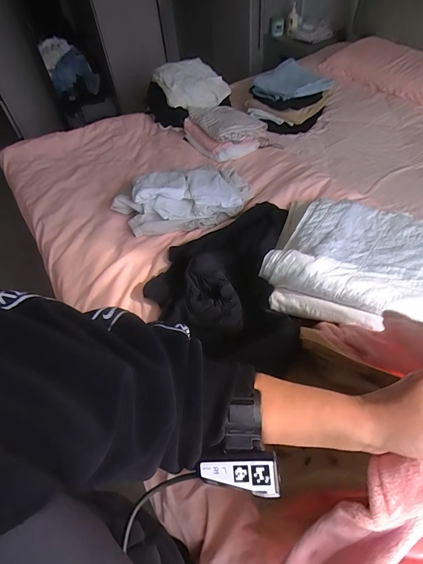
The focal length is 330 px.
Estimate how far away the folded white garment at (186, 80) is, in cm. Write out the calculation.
Endpoints: (152, 81), (225, 82)
Physical size ~ 24.4 cm
Size in the image = sqrt((225 - 152)**2 + (82 - 81)**2) = 73 px
Depth = focal length * physical size / size in the image = 330 * 24.4 / 73 = 110.3 cm
